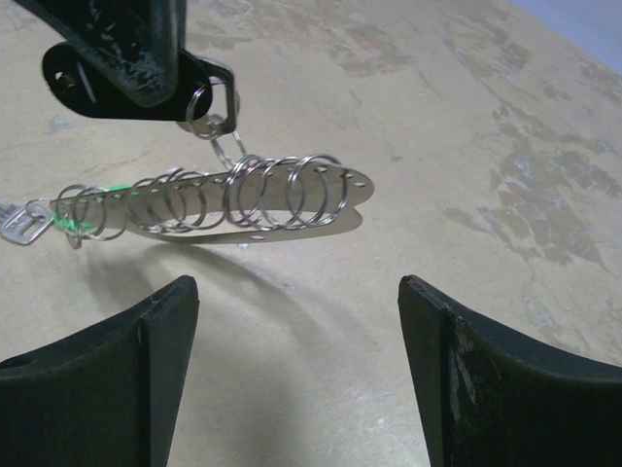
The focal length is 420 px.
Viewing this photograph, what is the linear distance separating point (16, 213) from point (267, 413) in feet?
0.569

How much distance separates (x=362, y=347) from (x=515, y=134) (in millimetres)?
247

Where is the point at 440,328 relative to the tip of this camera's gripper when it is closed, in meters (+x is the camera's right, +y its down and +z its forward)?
(0.037, 0.006, -0.043)

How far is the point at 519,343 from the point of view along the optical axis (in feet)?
0.287

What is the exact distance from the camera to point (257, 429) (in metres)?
0.190

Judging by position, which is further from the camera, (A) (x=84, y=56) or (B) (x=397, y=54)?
(B) (x=397, y=54)

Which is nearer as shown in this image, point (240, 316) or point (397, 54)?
point (240, 316)

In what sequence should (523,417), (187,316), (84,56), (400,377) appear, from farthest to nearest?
(400,377) → (187,316) → (84,56) → (523,417)

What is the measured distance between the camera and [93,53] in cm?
9.9

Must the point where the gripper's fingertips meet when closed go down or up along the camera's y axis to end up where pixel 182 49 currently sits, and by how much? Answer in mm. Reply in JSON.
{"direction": "up", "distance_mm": 64}

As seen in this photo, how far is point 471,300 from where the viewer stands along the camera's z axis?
254 mm

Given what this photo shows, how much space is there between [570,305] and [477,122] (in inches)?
6.68

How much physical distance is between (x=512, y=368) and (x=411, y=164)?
0.256m

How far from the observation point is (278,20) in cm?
39.4

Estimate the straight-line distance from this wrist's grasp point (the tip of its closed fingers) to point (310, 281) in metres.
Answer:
0.092

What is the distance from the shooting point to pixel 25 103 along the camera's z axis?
0.278 m

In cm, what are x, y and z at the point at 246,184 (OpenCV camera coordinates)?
(-2.1, -1.6, 13.9)

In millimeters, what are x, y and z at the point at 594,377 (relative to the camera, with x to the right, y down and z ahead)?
(41, 21, 62)

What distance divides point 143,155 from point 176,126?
0.034m

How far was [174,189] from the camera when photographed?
0.150 m

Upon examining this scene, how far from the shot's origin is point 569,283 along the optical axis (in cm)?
27.7

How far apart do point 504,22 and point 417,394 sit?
0.492m

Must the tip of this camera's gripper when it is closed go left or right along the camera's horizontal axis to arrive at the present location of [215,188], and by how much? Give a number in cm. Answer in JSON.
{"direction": "left", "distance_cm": 2.8}

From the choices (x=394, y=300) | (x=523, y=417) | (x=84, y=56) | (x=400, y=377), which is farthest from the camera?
(x=394, y=300)

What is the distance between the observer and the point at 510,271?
10.76 inches

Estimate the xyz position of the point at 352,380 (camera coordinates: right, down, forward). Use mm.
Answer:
(21, 74, 212)

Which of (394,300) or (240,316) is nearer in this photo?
(240,316)
